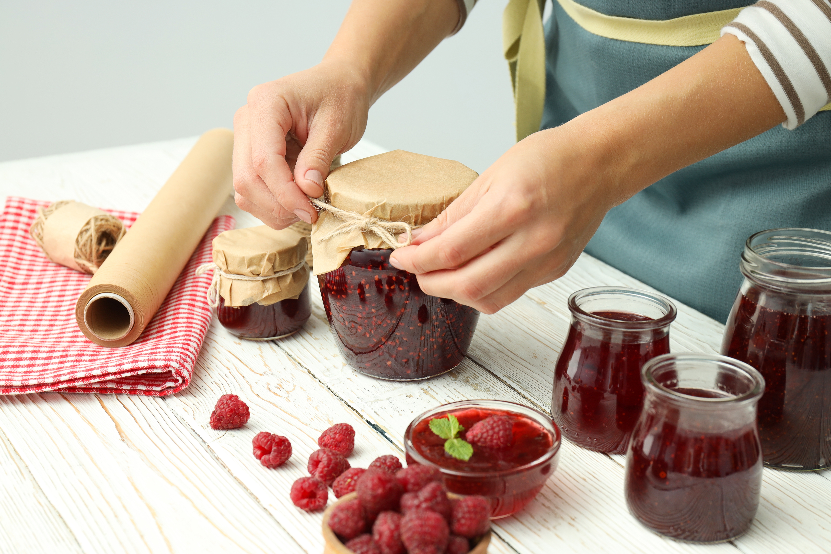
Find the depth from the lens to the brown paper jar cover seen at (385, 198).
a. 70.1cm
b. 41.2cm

a

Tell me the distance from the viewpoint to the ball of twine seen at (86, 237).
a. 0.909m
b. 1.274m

a

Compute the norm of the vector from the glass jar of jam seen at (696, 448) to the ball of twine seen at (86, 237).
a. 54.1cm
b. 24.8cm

a

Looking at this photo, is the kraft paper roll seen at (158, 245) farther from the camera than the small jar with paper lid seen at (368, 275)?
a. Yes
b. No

a

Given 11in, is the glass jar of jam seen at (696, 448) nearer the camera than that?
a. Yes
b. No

b

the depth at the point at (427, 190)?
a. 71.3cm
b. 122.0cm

a

